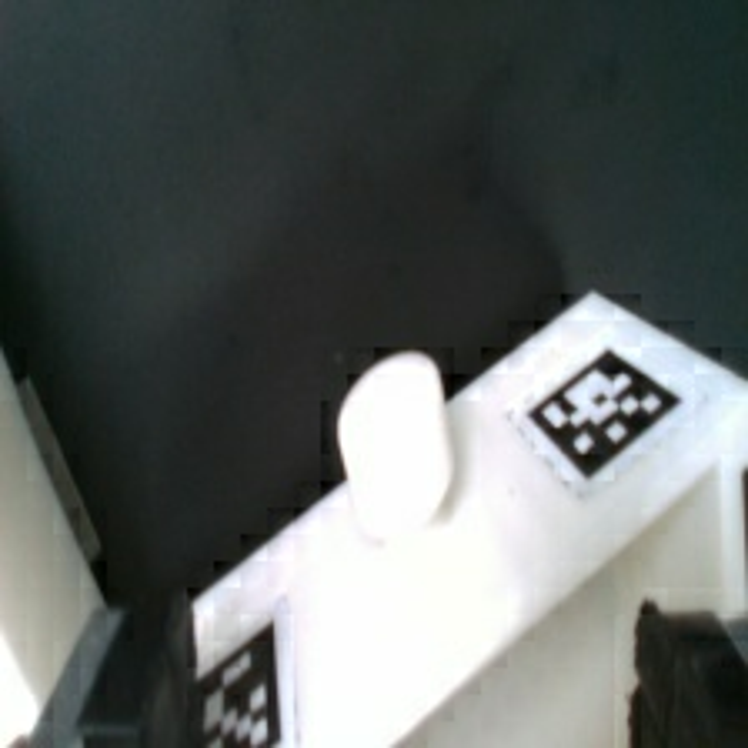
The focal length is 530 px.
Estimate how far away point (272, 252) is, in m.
0.11
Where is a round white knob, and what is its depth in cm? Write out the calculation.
Location: (392, 432)
Edge pixels: (340, 454), (449, 438)
Span in pixels = sqrt((449 - 340)^2 + (454 - 438)^2) = 110 px
True span ≈ 2.1 cm
Distance = focal length * true span / span in pixels = 530 * 2.1 / 110 = 10.1 cm
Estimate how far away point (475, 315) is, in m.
0.13
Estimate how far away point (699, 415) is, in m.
0.09
